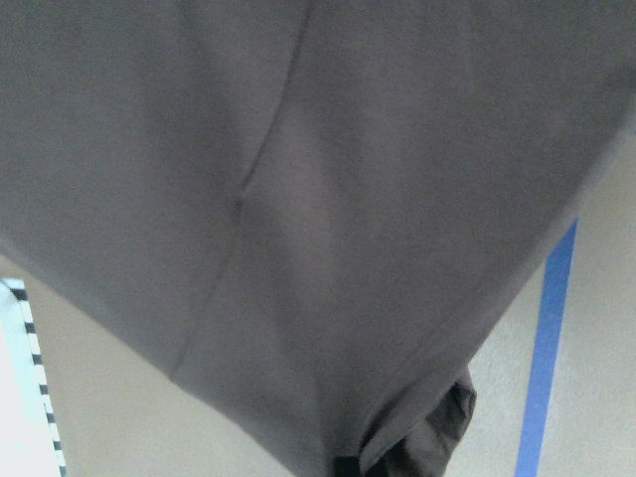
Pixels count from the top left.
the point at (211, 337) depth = 21cm
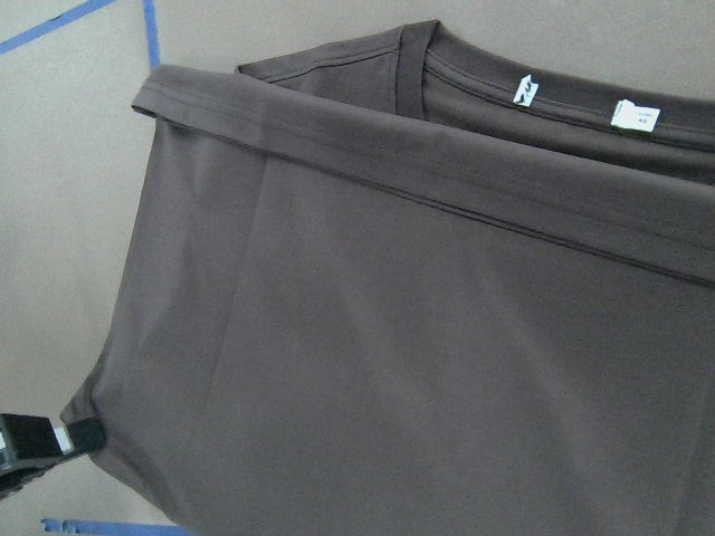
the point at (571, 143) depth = 26cm
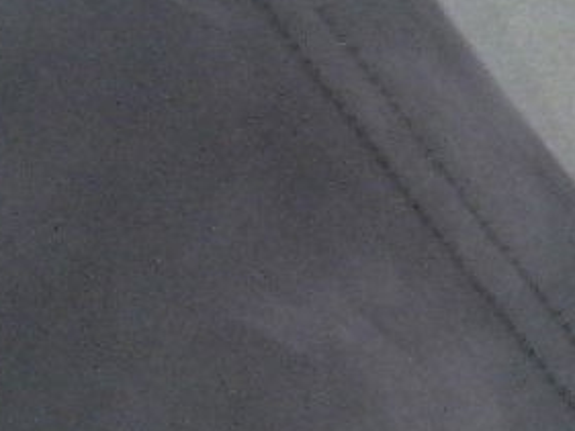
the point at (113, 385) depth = 14cm
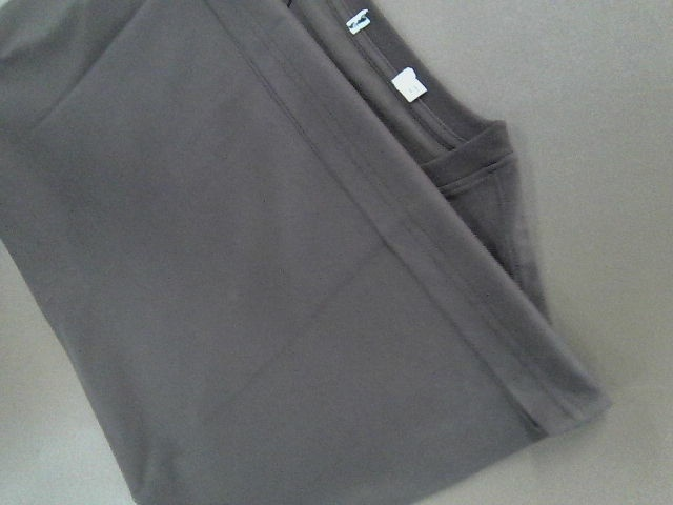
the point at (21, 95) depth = 41cm
